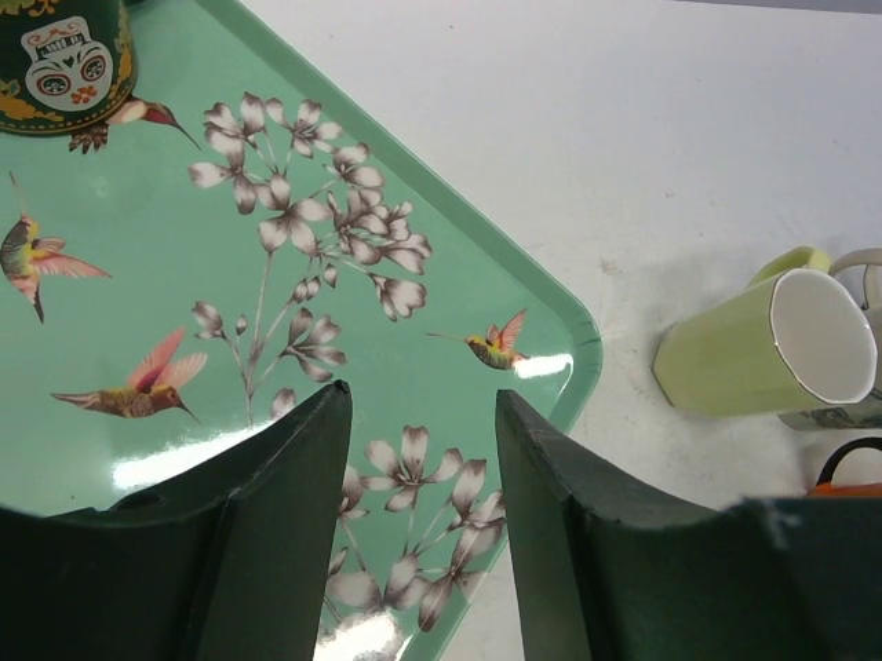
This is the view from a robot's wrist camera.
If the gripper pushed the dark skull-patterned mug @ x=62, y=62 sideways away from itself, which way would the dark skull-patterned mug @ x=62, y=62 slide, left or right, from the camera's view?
left
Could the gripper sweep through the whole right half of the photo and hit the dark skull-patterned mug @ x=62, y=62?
no
